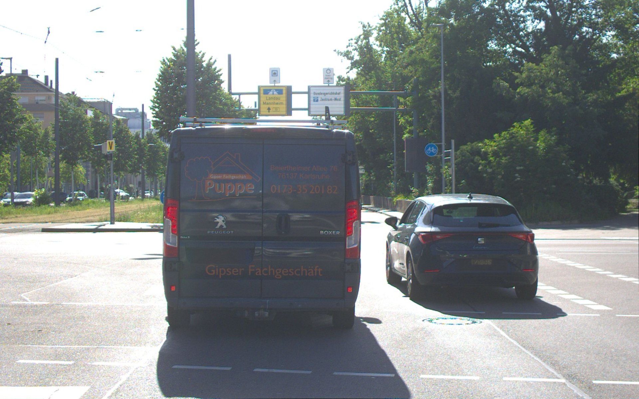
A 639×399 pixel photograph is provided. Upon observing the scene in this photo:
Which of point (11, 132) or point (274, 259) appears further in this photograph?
point (11, 132)

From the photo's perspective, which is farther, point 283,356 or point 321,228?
point 321,228

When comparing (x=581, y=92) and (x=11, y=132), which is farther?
(x=11, y=132)

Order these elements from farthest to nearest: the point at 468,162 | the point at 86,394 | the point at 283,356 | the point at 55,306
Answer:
1. the point at 468,162
2. the point at 55,306
3. the point at 283,356
4. the point at 86,394

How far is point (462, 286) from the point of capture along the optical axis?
14.6 metres

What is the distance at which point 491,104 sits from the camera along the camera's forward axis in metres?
53.6

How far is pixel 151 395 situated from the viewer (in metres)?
8.59

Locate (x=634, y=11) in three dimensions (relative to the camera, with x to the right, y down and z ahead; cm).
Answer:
(1759, -1017, 6329)

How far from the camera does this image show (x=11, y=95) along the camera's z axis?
191 ft

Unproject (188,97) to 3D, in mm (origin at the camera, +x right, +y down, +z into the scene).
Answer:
(-5380, -4094, 47771)

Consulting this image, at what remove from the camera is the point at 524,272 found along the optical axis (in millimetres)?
14691

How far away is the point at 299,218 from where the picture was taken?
36.9 ft

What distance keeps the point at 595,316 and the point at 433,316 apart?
1976 mm

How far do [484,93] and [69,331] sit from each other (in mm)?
43107

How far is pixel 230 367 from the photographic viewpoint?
9.92 metres

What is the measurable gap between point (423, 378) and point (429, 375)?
0.97ft

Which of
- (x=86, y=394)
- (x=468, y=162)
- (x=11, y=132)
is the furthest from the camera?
(x=11, y=132)

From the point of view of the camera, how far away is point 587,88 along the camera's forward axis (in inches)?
2019

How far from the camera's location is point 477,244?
14666 mm

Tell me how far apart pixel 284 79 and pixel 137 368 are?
54802 mm

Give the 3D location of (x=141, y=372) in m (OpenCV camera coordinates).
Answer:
(-1.45, 1.46, 9.43)

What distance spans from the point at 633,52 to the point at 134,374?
59147 millimetres

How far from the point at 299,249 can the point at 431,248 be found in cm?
401
